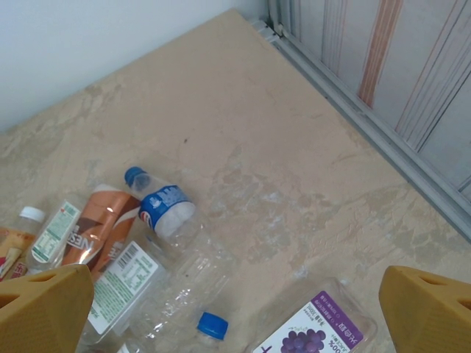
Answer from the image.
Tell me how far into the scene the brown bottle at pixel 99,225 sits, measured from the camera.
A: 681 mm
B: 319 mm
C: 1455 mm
B
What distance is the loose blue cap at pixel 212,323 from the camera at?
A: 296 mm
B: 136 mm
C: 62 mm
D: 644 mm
A
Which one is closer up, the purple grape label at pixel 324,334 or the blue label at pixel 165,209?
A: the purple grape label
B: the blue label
A
